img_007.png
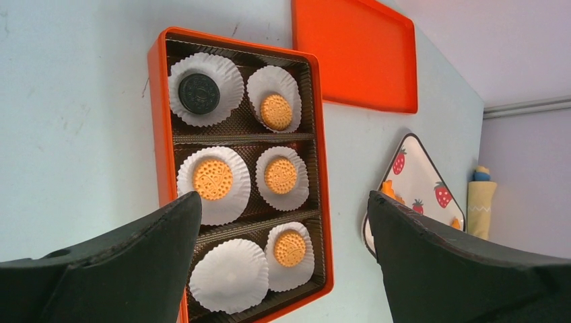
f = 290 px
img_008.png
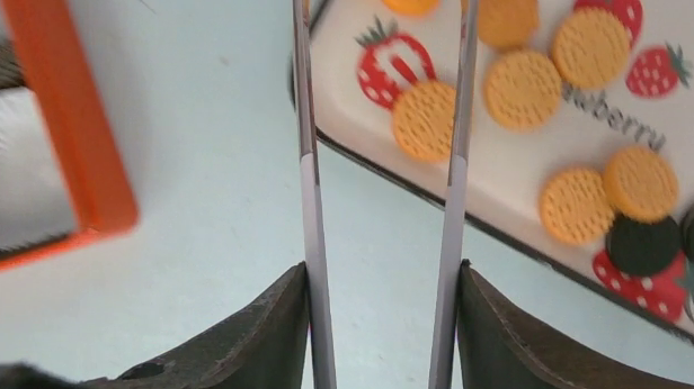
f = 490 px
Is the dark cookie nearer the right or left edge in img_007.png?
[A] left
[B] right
A
